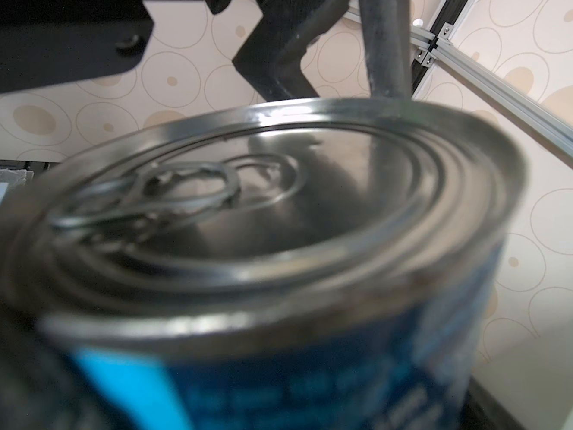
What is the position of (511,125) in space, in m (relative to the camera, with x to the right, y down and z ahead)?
(0.434, -0.160, 0.524)

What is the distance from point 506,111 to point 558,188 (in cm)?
16.3

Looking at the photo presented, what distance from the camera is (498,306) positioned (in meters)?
0.562

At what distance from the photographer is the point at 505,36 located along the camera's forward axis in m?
0.528

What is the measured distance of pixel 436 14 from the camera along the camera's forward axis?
24.36 inches

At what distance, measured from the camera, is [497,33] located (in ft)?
1.771

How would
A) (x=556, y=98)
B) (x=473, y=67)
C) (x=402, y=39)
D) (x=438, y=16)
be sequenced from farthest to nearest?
(x=438, y=16), (x=473, y=67), (x=556, y=98), (x=402, y=39)

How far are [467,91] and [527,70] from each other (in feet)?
0.371

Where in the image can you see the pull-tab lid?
(248,202)

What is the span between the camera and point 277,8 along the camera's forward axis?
0.091m

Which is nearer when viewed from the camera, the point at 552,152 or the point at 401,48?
the point at 401,48

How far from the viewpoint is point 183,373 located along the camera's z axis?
5.3 centimetres

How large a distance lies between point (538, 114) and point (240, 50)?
582 millimetres

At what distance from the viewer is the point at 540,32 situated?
1.557 ft

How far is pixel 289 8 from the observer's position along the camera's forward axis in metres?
0.088

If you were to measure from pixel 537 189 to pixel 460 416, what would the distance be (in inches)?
23.76

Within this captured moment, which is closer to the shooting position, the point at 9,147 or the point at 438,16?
the point at 9,147

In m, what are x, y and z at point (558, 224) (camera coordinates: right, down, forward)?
(0.468, 0.015, 0.467)
